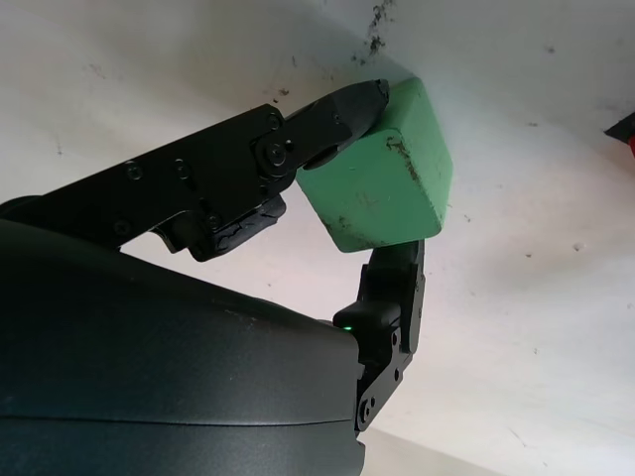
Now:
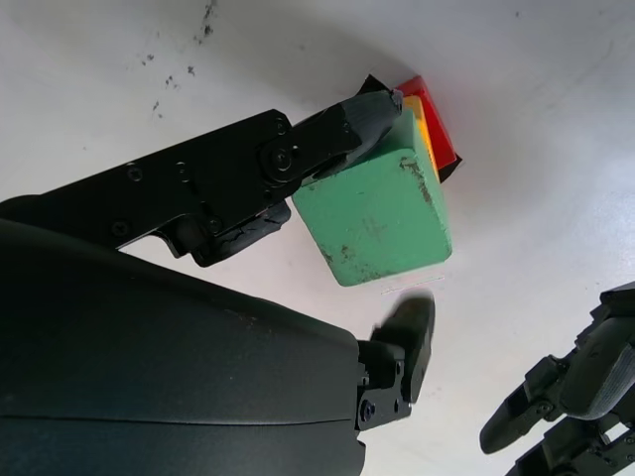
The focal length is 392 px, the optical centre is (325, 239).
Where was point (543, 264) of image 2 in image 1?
out of view
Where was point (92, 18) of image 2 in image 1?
[179, 59]
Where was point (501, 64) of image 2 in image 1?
out of view
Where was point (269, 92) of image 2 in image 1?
[463, 125]
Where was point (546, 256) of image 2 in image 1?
out of view
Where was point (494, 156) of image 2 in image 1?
out of view
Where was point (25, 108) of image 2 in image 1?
hidden
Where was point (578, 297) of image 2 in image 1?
out of view
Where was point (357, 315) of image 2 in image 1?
[551, 338]
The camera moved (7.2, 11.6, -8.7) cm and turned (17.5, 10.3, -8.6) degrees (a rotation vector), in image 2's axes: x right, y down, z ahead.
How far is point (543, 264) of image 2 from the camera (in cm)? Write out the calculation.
In image 1: out of view, so can't triangulate
Estimated depth ≈ 30.7 cm
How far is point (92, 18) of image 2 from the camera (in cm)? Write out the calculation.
In image 1: (179, 59)
Lens distortion: small
With the camera's turn undone = (179, 59) rotated by (-17.5, -10.3, 8.6) degrees = (131, 157)
Parallax in y = 157 − 18 = 139 px
Pixels from centre = 157 − 239 = -82 px
Depth = (focal length × move down − pixels from centre × move ahead) / parallax = (392 × 11.6 − (-82) × (-8.7)) / 139 = (4547.2 − 713.4) / 139 = 3833.8 / 139 = 27.6 cm
